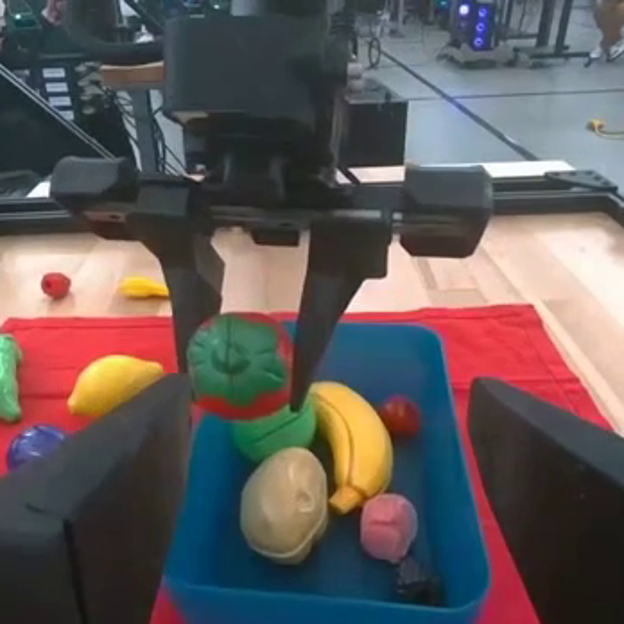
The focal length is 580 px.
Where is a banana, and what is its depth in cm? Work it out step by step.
Position in the image: (350, 424)
Edges: (332, 448), (390, 438)
Size in the image = √((390 − 332)² + (448 − 438)²) = 59 px
True size ≈ 3.3 cm
Distance from the camera = focal length × true size / size in the image = 580 × 3.3 / 59 = 32.4 cm
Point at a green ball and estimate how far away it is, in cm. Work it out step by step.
Position in the image: (282, 431)
Edges: (235, 446), (315, 419)
Size in the image = √((315 − 235)² + (446 − 419)²) = 84 px
True size ≈ 4.7 cm
Distance from the camera = focal length × true size / size in the image = 580 × 4.7 / 84 = 32.5 cm
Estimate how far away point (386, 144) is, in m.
2.328
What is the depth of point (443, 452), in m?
0.294
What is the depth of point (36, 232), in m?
0.657
